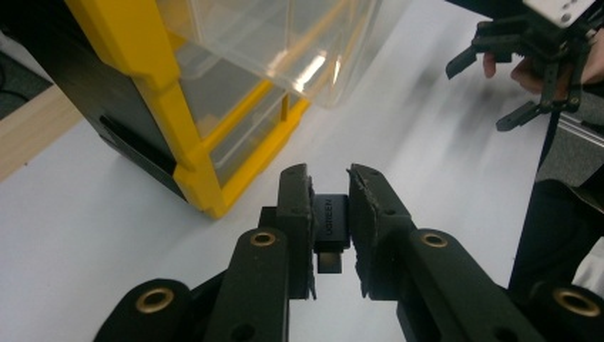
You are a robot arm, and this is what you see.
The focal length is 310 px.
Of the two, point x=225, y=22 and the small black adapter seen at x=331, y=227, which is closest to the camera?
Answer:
I'd say the small black adapter seen at x=331, y=227.
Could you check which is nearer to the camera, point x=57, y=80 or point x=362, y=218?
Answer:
The nearer one is point x=362, y=218.
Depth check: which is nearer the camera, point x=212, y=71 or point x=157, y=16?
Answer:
Should be point x=157, y=16.
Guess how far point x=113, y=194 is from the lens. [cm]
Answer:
Somewhere near 32.7 cm.
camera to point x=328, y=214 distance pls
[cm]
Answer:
It's about 10.7 cm away.
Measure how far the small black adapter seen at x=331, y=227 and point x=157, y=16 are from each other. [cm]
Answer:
They're about 11.0 cm apart.
